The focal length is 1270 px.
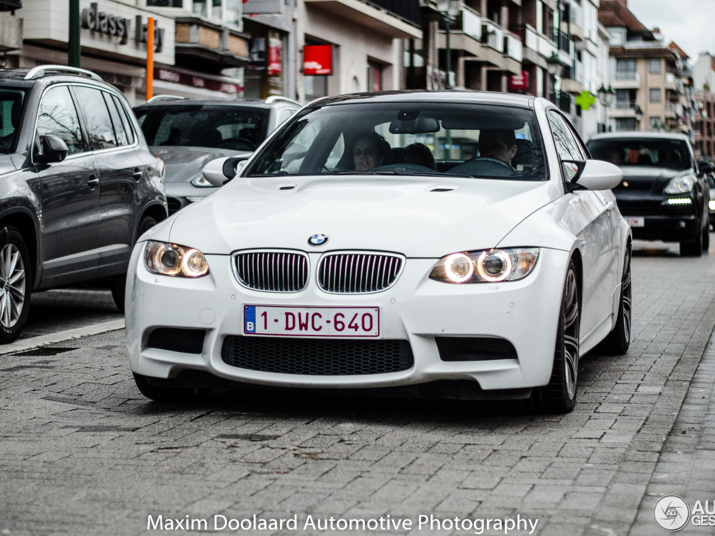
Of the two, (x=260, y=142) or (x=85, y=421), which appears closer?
(x=85, y=421)

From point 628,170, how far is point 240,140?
8.07m

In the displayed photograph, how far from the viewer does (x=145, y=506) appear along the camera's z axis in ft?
13.3

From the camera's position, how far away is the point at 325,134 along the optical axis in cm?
682

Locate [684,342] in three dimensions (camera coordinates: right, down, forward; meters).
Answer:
(2.22, 0.50, 8.68)

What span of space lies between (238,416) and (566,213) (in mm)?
1832

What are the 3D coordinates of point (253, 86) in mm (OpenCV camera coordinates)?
(-2662, -4650, 32689)

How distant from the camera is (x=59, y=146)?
8.41 m

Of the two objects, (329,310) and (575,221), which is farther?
(575,221)

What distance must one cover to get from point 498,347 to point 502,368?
9 centimetres

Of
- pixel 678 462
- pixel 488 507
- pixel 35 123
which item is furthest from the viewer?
pixel 35 123

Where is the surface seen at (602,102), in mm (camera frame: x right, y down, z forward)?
(12797, -8659, 66661)

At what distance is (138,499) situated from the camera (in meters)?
4.14

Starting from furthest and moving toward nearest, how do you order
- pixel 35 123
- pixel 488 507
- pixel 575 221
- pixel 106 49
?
pixel 106 49 → pixel 35 123 → pixel 575 221 → pixel 488 507

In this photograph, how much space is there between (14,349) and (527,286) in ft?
12.8

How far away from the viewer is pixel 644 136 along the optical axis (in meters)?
20.0

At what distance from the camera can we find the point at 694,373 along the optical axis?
7.22 metres

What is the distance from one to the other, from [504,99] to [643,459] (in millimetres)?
2661

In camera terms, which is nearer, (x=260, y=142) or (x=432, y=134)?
(x=432, y=134)

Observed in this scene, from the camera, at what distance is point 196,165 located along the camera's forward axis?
41.3 feet

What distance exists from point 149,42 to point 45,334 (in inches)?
350

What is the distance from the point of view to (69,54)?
50.1ft

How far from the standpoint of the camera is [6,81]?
8.91 m
